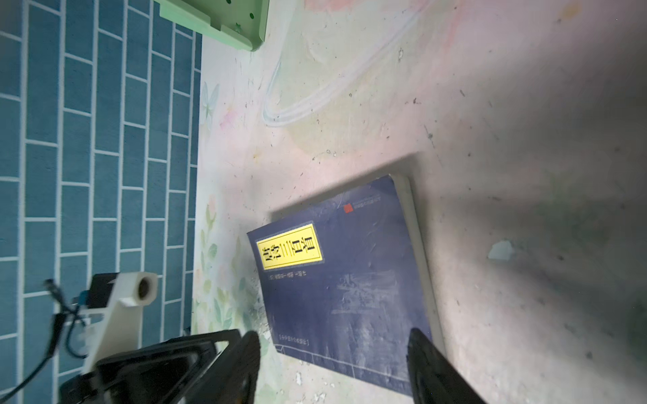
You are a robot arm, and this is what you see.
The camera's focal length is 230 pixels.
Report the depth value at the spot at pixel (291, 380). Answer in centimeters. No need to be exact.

25

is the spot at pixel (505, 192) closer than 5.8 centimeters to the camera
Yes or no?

No

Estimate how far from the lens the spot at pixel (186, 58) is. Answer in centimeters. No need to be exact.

54

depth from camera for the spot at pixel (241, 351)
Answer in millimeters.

80

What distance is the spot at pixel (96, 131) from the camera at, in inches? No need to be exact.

18

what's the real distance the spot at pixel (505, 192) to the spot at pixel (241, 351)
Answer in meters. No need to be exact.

0.14

